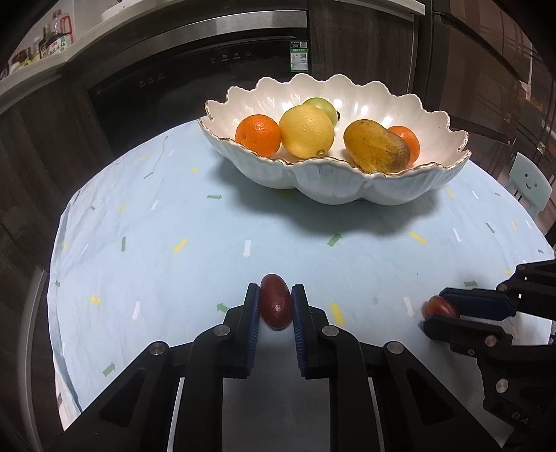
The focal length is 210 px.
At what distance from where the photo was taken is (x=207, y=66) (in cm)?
36.0

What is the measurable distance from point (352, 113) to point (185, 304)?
321mm

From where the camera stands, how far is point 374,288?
0.407 feet

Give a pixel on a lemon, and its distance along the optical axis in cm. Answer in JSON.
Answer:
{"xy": [307, 131], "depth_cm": 16.9}

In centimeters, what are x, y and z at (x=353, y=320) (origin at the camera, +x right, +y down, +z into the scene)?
(4.6, 4.9, 11.3)

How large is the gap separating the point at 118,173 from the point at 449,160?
407 millimetres

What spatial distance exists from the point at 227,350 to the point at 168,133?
36.9 cm

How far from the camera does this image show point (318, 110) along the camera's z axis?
178mm

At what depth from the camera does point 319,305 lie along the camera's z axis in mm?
122

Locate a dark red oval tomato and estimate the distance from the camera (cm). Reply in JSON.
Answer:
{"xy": [276, 301], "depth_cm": 11.0}

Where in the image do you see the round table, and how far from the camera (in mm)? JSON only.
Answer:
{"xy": [174, 226], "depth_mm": 169}

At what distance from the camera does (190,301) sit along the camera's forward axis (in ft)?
0.414

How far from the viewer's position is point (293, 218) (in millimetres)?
166

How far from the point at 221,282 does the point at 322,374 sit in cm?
9.0

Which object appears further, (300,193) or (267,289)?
(300,193)

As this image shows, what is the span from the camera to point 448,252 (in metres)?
0.131

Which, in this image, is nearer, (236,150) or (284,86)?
(236,150)

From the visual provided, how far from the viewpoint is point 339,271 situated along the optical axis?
13.4 centimetres

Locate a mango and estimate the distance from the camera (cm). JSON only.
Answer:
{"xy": [376, 146], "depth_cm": 15.5}

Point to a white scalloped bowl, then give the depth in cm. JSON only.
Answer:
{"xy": [348, 188], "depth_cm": 11.5}

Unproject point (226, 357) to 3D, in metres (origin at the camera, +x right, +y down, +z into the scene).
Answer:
(-0.018, 0.045, 0.068)

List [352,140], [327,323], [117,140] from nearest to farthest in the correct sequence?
[327,323]
[352,140]
[117,140]
